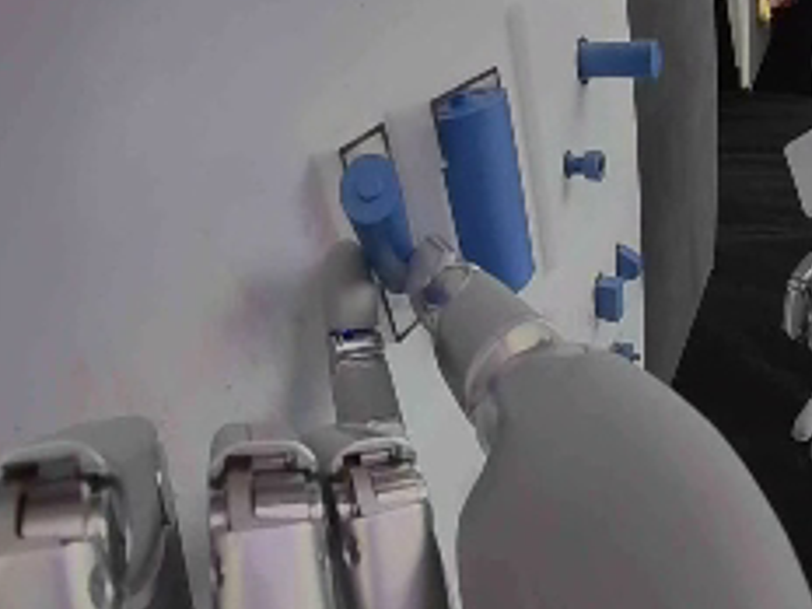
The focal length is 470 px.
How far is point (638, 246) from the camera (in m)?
0.379
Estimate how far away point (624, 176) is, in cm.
31.7
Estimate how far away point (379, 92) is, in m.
0.144
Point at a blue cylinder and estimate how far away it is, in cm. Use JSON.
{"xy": [477, 148], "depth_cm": 14.8}
